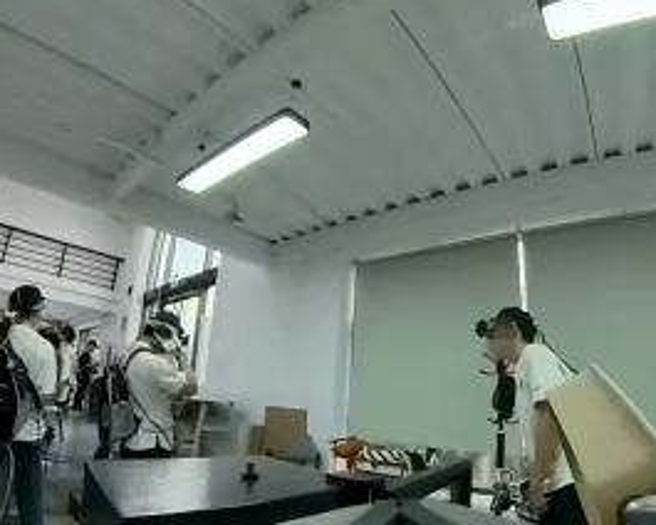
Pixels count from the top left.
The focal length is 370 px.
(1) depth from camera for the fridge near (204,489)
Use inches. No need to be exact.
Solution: 18 in
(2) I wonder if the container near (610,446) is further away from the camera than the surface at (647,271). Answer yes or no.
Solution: no
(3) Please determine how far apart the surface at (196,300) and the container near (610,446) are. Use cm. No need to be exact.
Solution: 538 cm
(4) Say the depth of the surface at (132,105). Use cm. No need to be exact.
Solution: 228 cm
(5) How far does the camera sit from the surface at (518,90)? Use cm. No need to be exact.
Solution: 186 cm
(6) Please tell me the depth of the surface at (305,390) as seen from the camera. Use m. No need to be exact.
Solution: 3.53 m
